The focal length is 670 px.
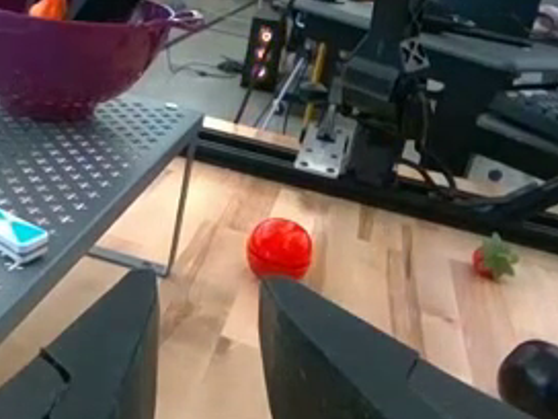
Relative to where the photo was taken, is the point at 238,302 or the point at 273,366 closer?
the point at 273,366

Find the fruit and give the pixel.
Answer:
[48,5]

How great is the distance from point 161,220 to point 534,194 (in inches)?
16.77

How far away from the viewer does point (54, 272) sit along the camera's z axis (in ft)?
0.873

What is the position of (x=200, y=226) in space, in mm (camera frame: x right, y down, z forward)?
(-78, 17, 646)

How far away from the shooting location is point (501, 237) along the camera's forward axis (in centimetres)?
80.1

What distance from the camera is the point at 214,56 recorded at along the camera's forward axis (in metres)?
3.629

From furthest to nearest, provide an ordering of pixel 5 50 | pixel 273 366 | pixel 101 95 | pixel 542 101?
pixel 542 101
pixel 101 95
pixel 5 50
pixel 273 366

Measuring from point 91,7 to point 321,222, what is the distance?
38.2 centimetres

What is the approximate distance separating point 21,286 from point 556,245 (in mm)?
679

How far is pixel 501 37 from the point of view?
1293 mm

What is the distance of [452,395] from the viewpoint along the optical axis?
0.233 ft

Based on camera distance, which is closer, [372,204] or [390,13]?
[390,13]

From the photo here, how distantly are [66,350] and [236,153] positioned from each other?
2.431 ft

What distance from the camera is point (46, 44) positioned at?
1.194 feet

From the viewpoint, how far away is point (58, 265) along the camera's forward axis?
268 mm

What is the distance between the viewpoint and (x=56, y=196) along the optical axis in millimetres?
321

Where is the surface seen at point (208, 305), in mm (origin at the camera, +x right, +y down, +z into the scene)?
(-57, 75, 529)
